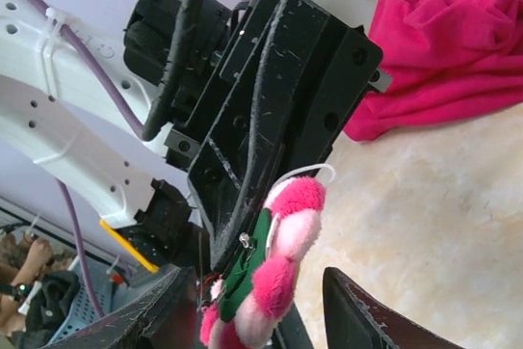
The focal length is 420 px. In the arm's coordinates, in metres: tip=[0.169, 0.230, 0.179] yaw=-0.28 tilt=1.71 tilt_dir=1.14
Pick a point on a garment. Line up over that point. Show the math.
Garment: at (482, 41)
Spot straight below the gripper: (257, 275)
Offset right in the image ≈ 0.128 m
Offset up in the image ≈ 0.220 m
Image right, in the arm's axes = (cos(yaw), sin(yaw)) = (cos(-0.28), sin(-0.28)) = (0.961, -0.276)
Image up, in the arm's axes = (-sin(yaw), cos(yaw)) = (0.276, 0.961)
Move = offset right × image right + offset up × image up = 0.128 × (0.961, -0.276) + 0.220 × (0.276, 0.961) = (0.184, 0.176) m
New position = tip + move = (0.169, 0.230) + (0.184, 0.176) = (0.353, 0.406) m
Length of the move = √(0.184² + 0.176²) = 0.255 m
Lined up to begin with (within 0.02 m)? 0.255 ≥ 0.02, so no
